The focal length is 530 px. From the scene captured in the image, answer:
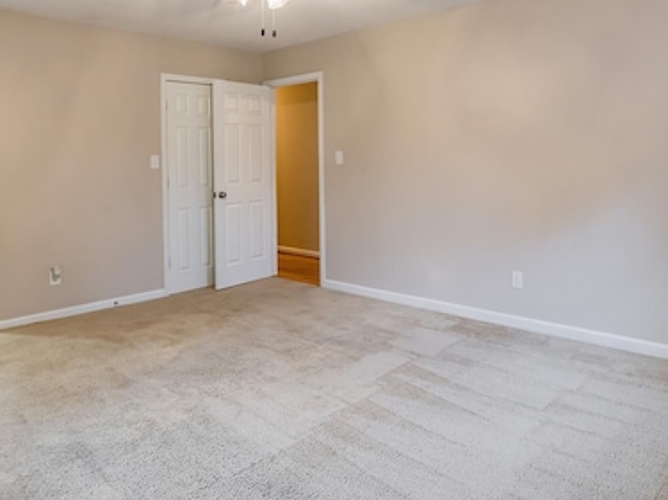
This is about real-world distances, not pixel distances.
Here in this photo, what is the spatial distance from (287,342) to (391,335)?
2.42 feet

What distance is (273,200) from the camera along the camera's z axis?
18.9 feet

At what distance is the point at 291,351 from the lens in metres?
3.54

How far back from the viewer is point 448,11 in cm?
404

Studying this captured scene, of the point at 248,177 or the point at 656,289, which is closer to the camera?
the point at 656,289

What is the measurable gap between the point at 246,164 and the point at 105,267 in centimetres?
173

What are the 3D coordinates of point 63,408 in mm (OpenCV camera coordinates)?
(-1388, 801, 2729)

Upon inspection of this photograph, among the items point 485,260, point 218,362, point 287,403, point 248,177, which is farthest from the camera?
point 248,177

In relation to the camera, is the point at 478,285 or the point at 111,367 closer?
the point at 111,367

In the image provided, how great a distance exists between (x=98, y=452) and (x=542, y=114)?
3379mm

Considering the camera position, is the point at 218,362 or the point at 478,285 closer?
the point at 218,362

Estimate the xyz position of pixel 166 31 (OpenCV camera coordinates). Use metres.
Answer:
(-1.50, -1.96, 4.48)

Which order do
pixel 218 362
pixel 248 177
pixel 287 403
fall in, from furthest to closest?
pixel 248 177, pixel 218 362, pixel 287 403

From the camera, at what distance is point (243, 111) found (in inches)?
209

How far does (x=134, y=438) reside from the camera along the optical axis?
2457 millimetres

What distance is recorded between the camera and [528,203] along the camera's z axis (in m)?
3.88

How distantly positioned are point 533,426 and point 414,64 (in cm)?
291

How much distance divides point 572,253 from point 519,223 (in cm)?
41

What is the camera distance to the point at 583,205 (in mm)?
3640

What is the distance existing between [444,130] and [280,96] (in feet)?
11.3

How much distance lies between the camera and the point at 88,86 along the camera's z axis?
424 centimetres

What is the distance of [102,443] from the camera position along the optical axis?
7.90ft

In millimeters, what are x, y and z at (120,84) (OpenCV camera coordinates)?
(-1882, -1460, 4435)
